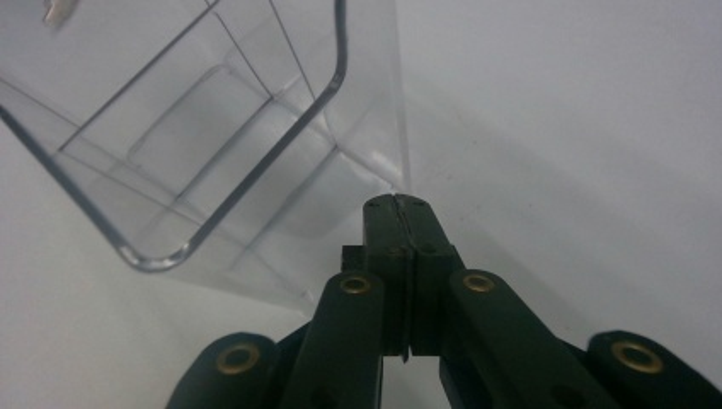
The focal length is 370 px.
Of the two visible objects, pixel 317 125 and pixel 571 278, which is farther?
pixel 317 125

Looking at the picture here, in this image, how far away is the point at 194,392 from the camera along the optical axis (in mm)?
49

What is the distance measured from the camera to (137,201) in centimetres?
16.7

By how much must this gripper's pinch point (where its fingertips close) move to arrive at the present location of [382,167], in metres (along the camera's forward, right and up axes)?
(0.038, 0.000, 0.021)

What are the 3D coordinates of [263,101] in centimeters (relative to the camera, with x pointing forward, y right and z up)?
(17.4, -4.6, 4.8)

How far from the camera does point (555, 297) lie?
0.12m

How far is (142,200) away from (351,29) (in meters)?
0.13

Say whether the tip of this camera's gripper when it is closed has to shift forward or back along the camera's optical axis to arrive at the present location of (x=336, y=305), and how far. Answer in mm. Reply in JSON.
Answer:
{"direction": "back", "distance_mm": 48}

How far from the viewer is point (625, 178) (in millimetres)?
130

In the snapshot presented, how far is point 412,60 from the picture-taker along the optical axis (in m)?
0.17

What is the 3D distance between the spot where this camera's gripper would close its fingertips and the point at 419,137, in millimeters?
54

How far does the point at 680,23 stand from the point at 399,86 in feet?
0.38

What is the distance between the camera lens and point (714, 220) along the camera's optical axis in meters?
0.12

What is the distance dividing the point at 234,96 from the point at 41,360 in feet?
0.45

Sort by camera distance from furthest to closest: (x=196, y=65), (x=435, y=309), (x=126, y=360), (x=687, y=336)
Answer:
(x=196, y=65)
(x=126, y=360)
(x=687, y=336)
(x=435, y=309)

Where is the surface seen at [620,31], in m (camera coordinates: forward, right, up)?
(0.152, 0.108, 0.071)

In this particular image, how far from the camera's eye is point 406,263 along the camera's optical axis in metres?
0.08

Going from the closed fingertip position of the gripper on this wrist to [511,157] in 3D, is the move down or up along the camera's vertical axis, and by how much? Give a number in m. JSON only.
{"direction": "up", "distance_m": 0.024}

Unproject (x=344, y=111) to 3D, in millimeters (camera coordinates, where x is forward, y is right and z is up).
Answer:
(163, -7, 41)

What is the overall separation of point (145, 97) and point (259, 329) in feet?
0.45

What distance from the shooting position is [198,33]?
0.20 m

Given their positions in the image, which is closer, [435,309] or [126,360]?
[435,309]

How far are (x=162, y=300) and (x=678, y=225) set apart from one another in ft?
0.62

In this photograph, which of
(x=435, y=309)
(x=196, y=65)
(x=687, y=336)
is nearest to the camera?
(x=435, y=309)

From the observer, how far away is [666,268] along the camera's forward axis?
118 mm

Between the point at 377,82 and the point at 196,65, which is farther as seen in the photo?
the point at 196,65

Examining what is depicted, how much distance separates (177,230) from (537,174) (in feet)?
0.48
